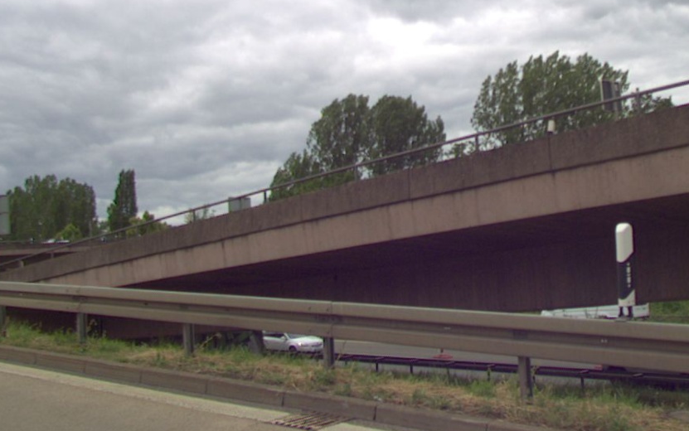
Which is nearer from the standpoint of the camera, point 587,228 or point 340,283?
point 587,228

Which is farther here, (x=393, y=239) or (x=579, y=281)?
(x=579, y=281)

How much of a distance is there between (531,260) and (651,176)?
637 cm

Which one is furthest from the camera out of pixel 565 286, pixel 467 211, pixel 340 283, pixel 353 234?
pixel 340 283

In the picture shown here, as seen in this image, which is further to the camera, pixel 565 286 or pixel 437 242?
pixel 565 286

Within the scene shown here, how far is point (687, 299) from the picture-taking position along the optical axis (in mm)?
15152

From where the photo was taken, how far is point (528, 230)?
1461 centimetres

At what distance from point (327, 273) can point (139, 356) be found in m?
16.4

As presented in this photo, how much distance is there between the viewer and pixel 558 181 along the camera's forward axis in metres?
12.5

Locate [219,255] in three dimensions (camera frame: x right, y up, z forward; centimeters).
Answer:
(-284, -90, 1934)

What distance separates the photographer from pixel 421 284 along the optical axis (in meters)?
20.0

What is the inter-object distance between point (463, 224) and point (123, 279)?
12.2 metres

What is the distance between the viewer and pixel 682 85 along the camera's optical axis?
1130 cm

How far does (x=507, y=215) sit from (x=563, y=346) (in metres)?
26.7

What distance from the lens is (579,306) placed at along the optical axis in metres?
16.8

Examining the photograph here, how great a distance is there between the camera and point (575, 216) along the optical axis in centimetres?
1334

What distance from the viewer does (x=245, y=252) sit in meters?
18.6

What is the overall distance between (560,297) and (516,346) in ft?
77.2

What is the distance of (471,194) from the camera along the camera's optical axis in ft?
45.3

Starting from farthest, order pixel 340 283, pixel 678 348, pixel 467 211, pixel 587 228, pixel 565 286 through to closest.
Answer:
pixel 678 348 > pixel 340 283 > pixel 565 286 > pixel 587 228 > pixel 467 211

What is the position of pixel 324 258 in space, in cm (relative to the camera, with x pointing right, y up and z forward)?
(-38, -90, 1788)

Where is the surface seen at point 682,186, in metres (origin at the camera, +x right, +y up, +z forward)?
(4.71, 0.40, 11.17)

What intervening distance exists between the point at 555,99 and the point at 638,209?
6623cm
